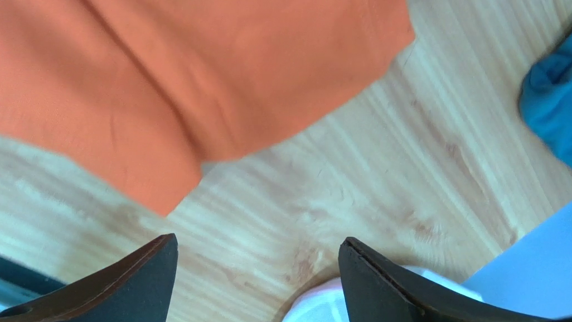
(1) What's the horizontal offset of the orange fabric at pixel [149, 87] from the tool tip in this view, in centimetres? Count right as positive.
Solution: -5.7
(2) What's the along-axis gap between the gripper tips and the orange fabric, in centimetres?
Solution: 8.4
